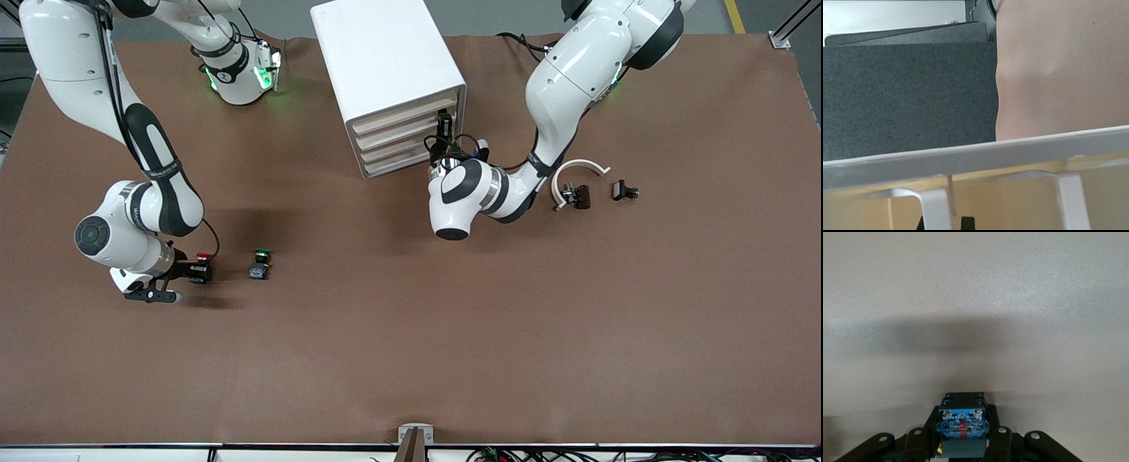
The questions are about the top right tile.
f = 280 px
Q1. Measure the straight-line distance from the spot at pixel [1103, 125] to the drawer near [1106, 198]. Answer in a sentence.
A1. A straight line from the spot at pixel [1103, 125] to the drawer near [1106, 198] would be 107 mm long.

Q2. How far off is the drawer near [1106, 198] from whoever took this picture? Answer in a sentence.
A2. The drawer near [1106, 198] lies at roughly 167 mm from the camera.

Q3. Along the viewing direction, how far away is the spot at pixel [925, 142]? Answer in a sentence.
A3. Judging by eye, the spot at pixel [925, 142] is 2595 mm from the camera.

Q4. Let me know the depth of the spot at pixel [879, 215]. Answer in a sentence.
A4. The range from the camera to the spot at pixel [879, 215] is 192 mm.

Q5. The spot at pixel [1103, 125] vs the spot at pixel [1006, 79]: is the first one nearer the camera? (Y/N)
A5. Y.

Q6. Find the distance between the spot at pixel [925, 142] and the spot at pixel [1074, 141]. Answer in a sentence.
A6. The distance of the spot at pixel [925, 142] from the spot at pixel [1074, 141] is about 2521 mm.

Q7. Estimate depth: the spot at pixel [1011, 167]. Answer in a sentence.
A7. The distance from the camera to the spot at pixel [1011, 167] is 138 mm.

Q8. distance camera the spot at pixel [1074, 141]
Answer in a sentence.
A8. The spot at pixel [1074, 141] has a depth from the camera of 141 mm.

